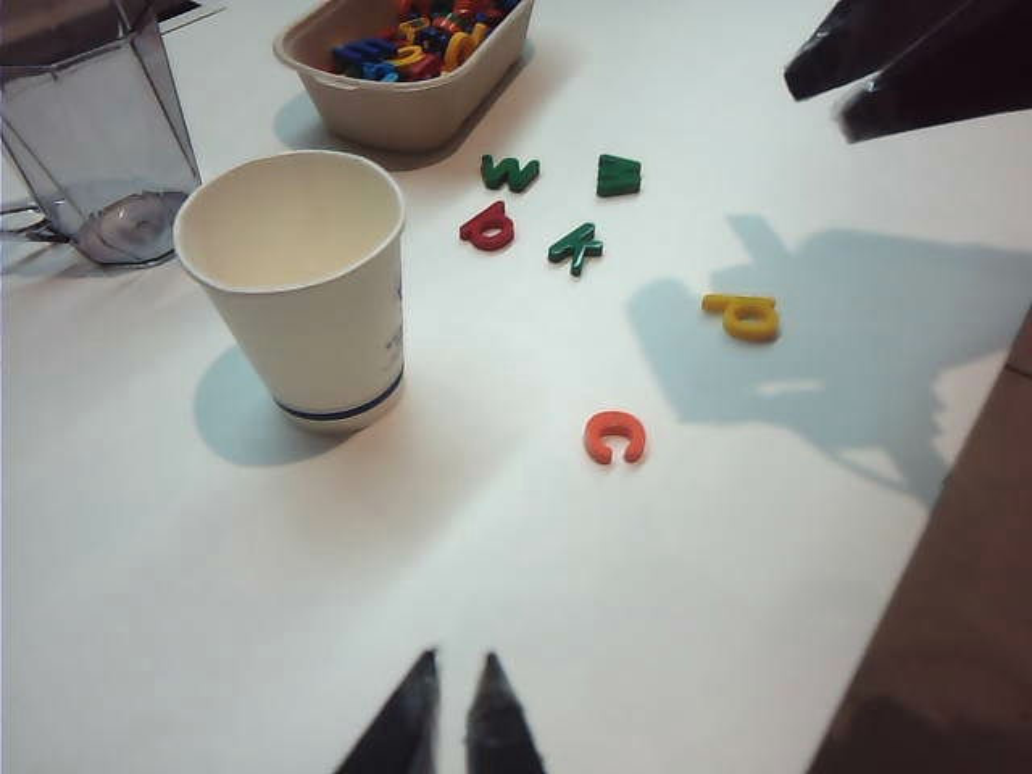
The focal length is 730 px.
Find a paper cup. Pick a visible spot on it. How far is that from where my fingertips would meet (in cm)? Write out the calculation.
Where the fingertips would meet: pixel (458, 682), depth ~ 9.5 cm
Paper cup: pixel (287, 241), depth ~ 27.8 cm
Ahead = object depth - fingertip depth = 27.8 - 9.5 = 18.3 cm
Right of the fingertips ~ -8.2 cm
Down from the fingertips ~ -9.4 cm
Straight-line distance = sqrt(ahead**2 + right**2 + down**2) = sqrt(18.3**2 + (-8.2)**2 + (-9.4)**2) = 22.1 cm
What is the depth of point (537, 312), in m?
0.333
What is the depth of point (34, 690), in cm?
22.4
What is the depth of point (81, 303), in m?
0.333
